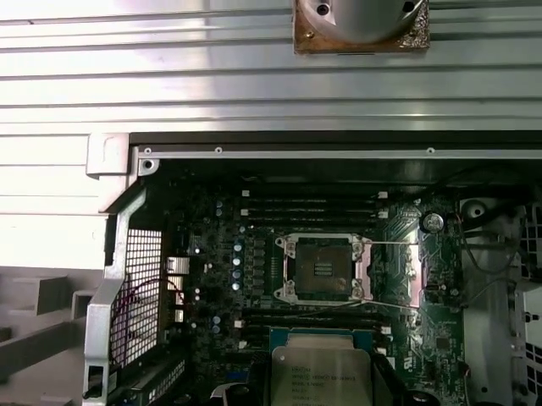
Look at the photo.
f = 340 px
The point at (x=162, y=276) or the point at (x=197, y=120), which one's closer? The point at (x=162, y=276)
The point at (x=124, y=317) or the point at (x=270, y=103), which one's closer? The point at (x=124, y=317)
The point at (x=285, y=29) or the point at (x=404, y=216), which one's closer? The point at (x=404, y=216)
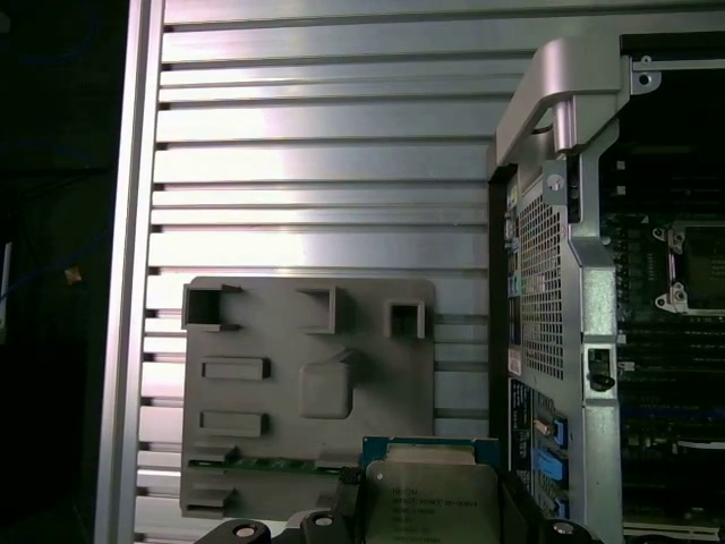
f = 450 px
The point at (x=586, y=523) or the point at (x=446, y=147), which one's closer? The point at (x=586, y=523)
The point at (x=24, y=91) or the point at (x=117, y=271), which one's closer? The point at (x=117, y=271)
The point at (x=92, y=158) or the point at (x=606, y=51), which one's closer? The point at (x=606, y=51)
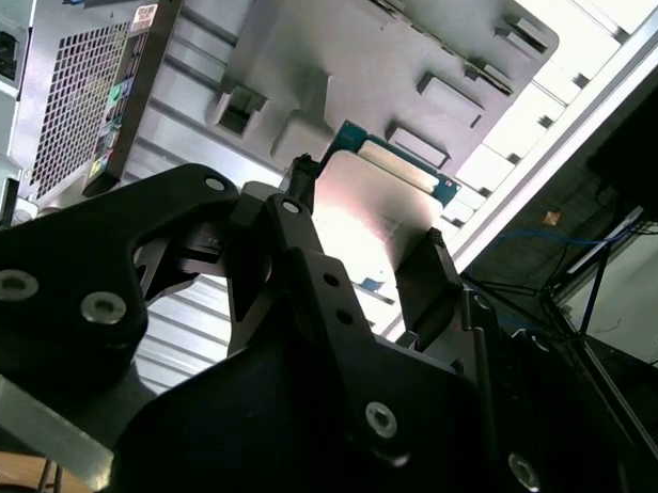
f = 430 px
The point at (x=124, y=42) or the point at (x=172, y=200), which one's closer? The point at (x=172, y=200)
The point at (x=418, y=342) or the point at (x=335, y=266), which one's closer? The point at (x=335, y=266)
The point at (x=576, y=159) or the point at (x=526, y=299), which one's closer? The point at (x=576, y=159)
